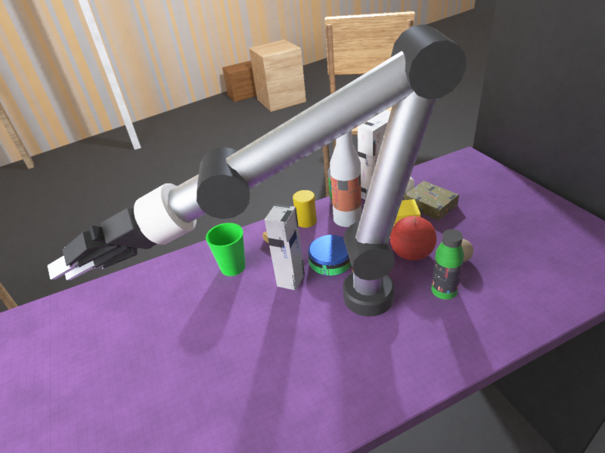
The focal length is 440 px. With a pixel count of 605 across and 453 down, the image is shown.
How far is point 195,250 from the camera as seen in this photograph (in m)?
0.91

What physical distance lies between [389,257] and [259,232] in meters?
0.36

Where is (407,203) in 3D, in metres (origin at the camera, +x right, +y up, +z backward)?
(0.211, 0.046, -0.877)

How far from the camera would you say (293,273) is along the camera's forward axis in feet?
2.50

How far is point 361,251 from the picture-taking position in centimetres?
64.5

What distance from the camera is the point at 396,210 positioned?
0.62 metres

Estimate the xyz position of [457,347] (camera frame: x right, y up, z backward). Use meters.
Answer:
(0.236, -0.184, -0.662)

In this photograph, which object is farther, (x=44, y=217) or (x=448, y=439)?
(x=44, y=217)

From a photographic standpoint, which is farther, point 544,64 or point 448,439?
point 448,439

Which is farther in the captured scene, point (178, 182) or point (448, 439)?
point (178, 182)

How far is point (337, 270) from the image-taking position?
79.6cm

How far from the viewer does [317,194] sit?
242.8 centimetres

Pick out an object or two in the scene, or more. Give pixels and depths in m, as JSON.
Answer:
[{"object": "box", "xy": [285, 245], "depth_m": 0.723}, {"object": "cylinder", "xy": [305, 208], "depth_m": 0.896}, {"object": "cup", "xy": [230, 253], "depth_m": 0.789}, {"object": "bottle", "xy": [448, 265], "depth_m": 0.690}]

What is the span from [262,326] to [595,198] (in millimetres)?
714

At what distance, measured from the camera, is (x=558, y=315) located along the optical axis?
689mm

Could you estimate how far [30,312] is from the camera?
0.81 metres

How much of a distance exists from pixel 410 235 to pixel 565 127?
0.43 metres

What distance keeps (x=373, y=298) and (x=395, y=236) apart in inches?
5.49
